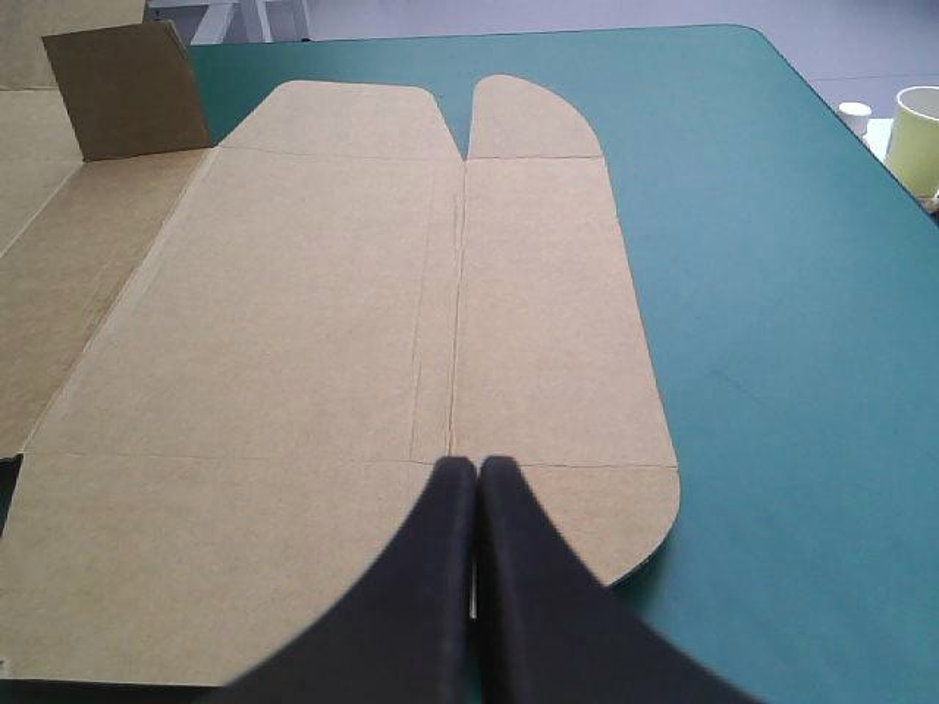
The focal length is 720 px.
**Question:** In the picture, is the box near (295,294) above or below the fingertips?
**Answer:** The box near (295,294) appears above the fingertips in the picture.

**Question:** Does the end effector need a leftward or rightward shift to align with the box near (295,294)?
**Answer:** Easy: left.

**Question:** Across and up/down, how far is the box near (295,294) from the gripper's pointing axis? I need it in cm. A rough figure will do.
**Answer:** To line the gripper up with the box near (295,294) in its own frame, it should move 9 cm left and 4 cm down.

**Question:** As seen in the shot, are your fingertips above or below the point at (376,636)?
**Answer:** The fingertips appear above the point at (376,636) in the shot.

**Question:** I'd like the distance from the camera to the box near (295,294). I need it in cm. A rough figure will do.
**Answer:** The camera is 36 cm from the box near (295,294).

